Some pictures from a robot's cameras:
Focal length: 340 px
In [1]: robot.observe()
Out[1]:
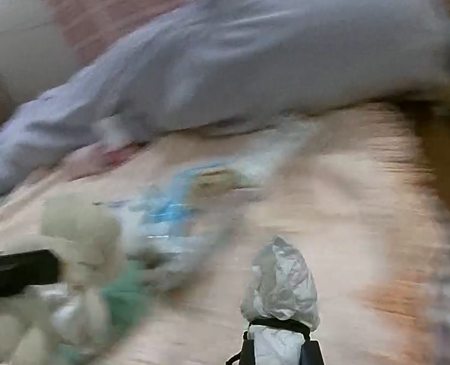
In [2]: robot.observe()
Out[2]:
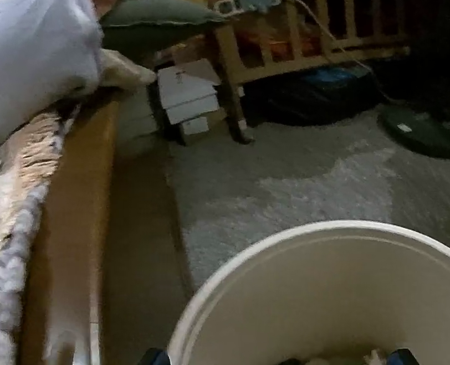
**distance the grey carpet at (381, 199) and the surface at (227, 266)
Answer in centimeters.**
About 64.1cm, straight-line.

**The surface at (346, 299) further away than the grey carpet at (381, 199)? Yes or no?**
no

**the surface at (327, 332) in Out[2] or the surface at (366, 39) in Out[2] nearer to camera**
The surface at (327, 332) in Out[2] sits closer.

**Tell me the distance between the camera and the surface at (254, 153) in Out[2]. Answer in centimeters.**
Close to 104.8cm.

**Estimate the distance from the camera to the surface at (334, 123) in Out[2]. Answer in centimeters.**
About 108.4cm.

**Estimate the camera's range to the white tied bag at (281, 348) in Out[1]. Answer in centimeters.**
I'd estimate 10.3cm.

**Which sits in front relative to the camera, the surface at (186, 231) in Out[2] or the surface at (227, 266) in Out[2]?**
Looks like the surface at (227, 266) in Out[2].

